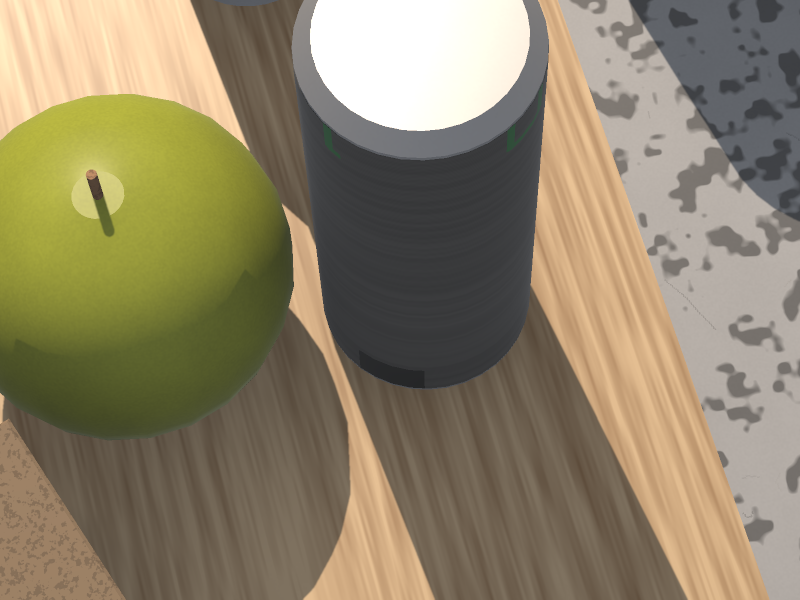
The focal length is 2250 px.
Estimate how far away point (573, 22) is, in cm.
61.6
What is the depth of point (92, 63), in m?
0.613
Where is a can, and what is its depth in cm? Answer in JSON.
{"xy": [423, 177], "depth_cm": 46.0}
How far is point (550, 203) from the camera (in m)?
0.593
